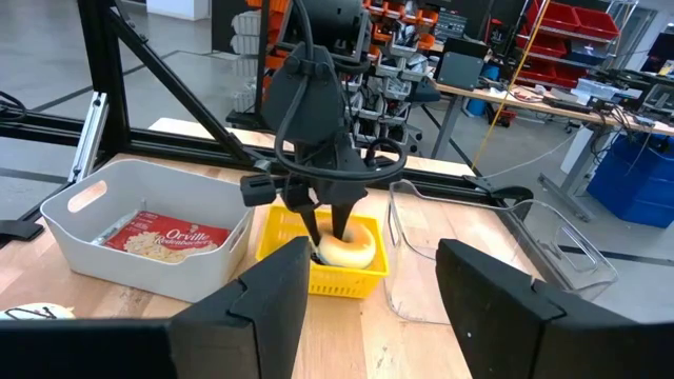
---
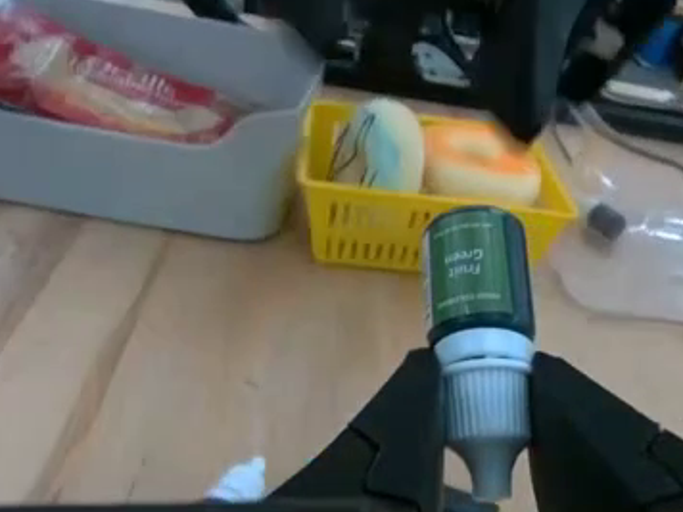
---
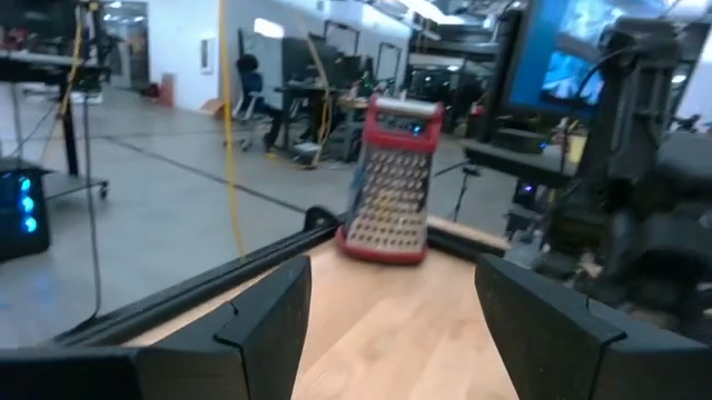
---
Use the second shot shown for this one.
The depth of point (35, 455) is 23.8 cm.
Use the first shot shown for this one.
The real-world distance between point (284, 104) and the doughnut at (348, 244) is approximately 19.9 cm.
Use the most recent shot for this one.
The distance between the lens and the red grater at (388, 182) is 55.4 cm.
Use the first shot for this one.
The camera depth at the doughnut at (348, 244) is 40.8 cm.
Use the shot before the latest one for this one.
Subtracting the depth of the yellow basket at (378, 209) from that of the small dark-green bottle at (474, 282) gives -22.4 cm.
